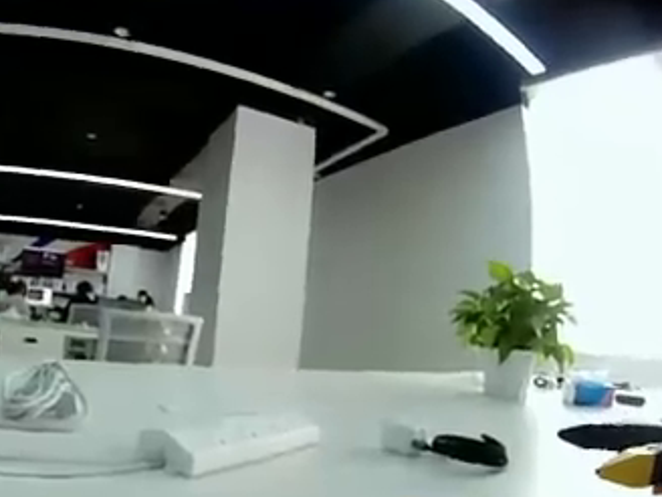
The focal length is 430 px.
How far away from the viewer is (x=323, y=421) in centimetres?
61.3

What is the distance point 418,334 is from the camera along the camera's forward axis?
304.6cm

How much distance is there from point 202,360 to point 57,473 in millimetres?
2684

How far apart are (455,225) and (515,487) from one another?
2760 millimetres

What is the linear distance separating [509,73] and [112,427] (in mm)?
3055

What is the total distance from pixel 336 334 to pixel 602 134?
271.3cm

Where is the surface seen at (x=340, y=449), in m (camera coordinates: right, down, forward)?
(0.017, 0.236, 0.470)

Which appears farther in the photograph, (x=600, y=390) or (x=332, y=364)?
(x=332, y=364)

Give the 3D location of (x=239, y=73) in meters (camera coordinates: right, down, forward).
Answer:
(-0.607, -1.280, 2.869)

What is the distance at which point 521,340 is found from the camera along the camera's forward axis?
3.343 feet

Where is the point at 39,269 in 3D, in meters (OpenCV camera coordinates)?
(-3.564, 0.146, 4.401)

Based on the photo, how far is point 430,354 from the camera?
9.579ft

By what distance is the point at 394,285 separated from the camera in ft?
10.947

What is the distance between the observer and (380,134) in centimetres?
361.6

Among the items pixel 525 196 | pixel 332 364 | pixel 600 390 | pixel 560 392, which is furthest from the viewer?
pixel 332 364

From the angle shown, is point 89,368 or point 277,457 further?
point 89,368

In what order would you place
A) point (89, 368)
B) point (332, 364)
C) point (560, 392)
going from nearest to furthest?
point (89, 368), point (560, 392), point (332, 364)

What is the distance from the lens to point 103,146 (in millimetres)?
3967

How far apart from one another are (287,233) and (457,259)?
1.279 meters

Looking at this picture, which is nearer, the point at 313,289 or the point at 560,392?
the point at 560,392

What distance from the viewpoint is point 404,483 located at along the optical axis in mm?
364

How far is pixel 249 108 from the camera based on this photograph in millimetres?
3325

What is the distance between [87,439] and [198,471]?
146 mm
